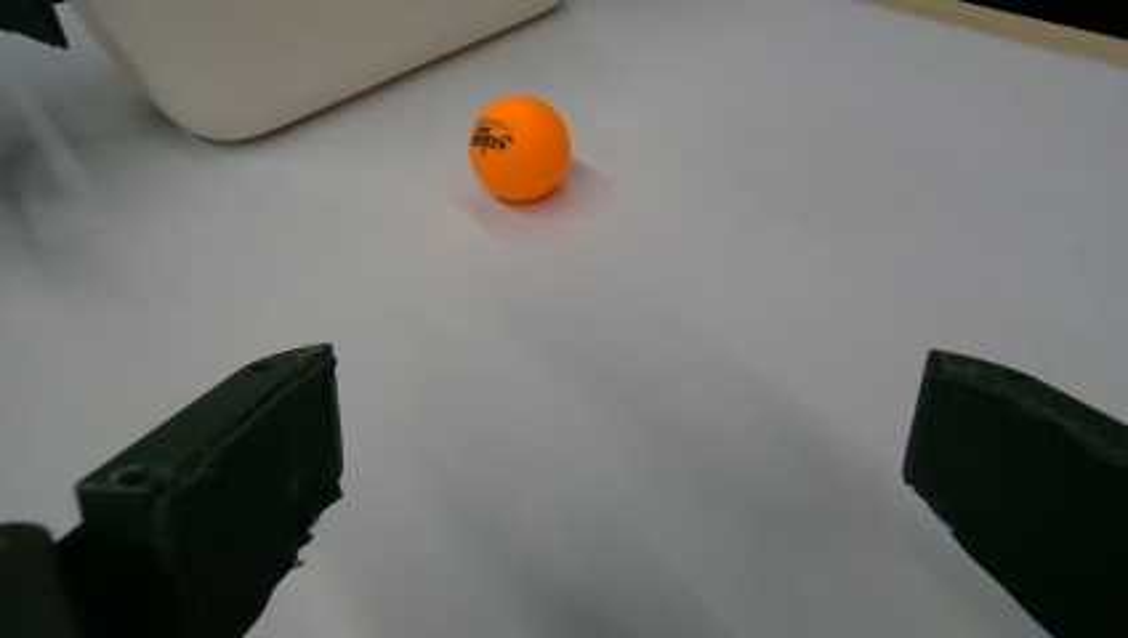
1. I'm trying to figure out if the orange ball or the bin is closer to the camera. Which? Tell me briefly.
The orange ball is closest.
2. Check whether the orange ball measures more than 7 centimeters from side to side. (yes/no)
no
